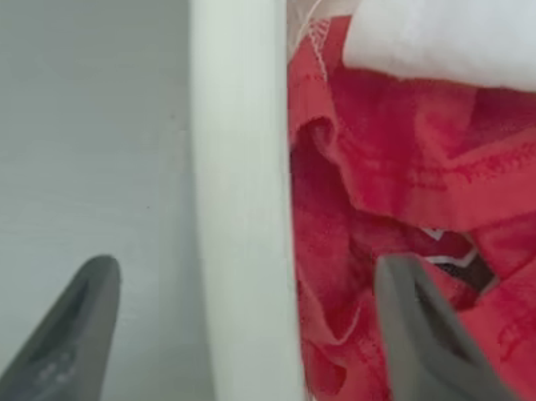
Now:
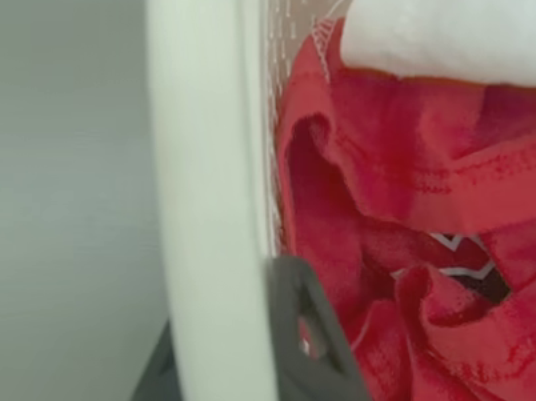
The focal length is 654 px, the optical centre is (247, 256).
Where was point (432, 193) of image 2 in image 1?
moved
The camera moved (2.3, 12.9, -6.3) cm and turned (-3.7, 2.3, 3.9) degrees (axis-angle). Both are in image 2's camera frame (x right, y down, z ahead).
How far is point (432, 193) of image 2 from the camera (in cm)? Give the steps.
In image 1: it moved, so can't triangulate
Depth ≈ 17.0 cm
